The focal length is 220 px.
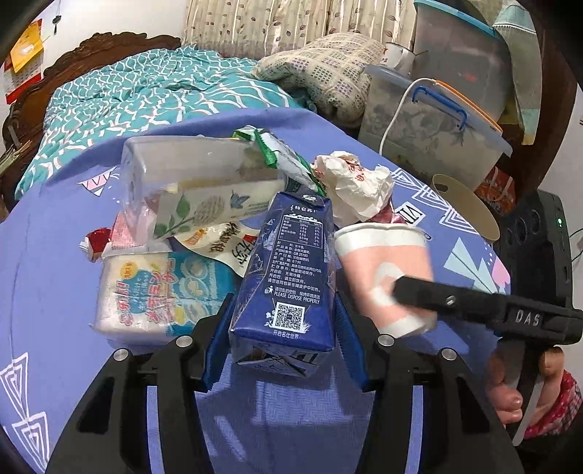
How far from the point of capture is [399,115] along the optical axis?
1.572 feet

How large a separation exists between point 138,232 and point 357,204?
18.4cm

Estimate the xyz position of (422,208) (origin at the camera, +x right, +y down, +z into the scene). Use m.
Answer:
(0.210, -0.057, 0.297)

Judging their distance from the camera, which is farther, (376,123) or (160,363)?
(376,123)

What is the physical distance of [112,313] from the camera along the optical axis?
0.344 ft

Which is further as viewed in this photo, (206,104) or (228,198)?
(206,104)

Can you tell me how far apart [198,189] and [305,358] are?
0.111 m

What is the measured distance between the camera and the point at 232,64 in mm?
1098

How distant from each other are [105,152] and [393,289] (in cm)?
47.6

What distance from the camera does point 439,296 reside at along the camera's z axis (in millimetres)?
110

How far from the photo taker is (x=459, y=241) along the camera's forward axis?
25.8 cm

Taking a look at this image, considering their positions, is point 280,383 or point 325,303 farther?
point 280,383

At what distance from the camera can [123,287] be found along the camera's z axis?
0.386 ft

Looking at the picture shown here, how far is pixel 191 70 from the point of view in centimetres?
97.9

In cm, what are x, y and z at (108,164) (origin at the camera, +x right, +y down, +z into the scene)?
(-32.9, -14.8, 29.7)

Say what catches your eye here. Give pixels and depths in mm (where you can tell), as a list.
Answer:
- dark blue milk carton (288,277): 104 mm
- blue cloth-covered table (55,277)
- blue-and-white snack pack (153,292): 123 mm
- clear plastic box (190,171)
- crumpled white wrapper (357,186): 196 mm
- teal bed (146,98): 619 mm

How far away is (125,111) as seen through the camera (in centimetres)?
54.2

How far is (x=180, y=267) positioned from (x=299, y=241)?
8.2cm
